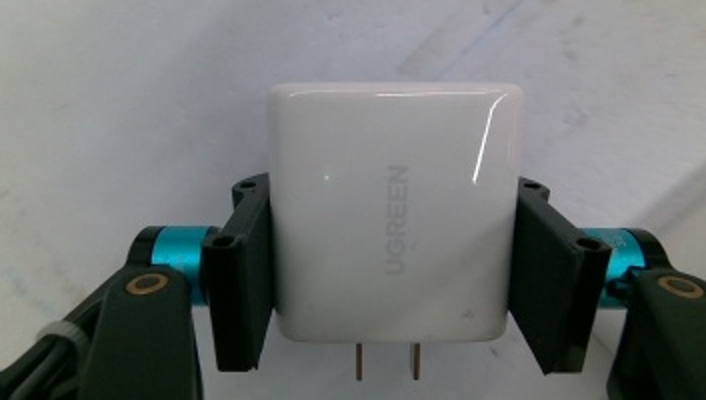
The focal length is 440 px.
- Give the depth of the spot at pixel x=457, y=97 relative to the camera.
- 7.5 cm
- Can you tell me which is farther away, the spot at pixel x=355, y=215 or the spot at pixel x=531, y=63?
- the spot at pixel x=531, y=63
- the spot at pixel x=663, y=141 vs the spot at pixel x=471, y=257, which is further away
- the spot at pixel x=663, y=141
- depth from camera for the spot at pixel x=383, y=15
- 11.7 cm
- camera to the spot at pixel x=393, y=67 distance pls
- 12.0 cm
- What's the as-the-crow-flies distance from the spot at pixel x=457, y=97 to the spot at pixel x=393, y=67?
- 4.9 cm
